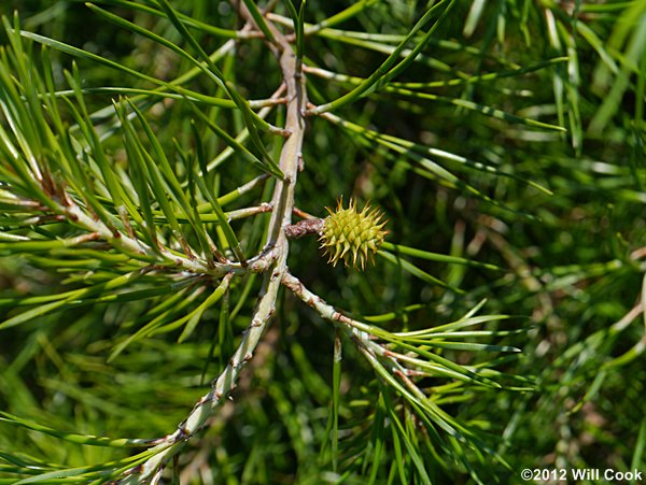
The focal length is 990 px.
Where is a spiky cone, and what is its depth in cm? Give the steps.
Location: (352, 234)
Opposite edges: (325, 253), (381, 213)
Apparent size = sqrt((381 - 325)**2 + (253 - 213)**2) = 69 px
Actual size ~ 1.8 cm
Depth = focal length * actual size / apparent size = 990 * 1.8 / 69 = 25.8 cm
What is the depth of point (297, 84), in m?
0.29
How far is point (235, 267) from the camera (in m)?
0.25
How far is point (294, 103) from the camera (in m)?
0.29
